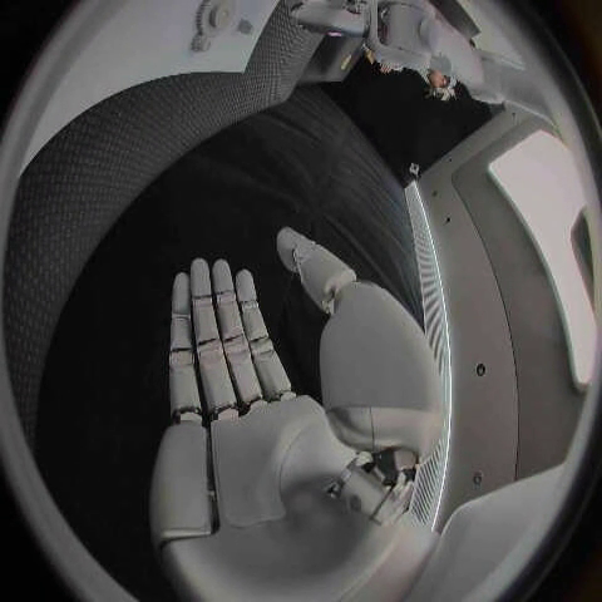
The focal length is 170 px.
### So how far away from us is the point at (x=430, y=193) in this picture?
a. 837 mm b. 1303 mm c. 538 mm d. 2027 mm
d.

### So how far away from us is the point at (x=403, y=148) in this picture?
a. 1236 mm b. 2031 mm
b.

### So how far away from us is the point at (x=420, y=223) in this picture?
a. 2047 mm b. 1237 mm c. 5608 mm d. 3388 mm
a.

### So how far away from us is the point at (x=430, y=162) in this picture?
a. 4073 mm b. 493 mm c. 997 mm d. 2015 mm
d.

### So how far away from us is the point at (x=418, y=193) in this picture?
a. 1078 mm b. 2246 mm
b.

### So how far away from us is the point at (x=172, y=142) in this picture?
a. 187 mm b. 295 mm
a.

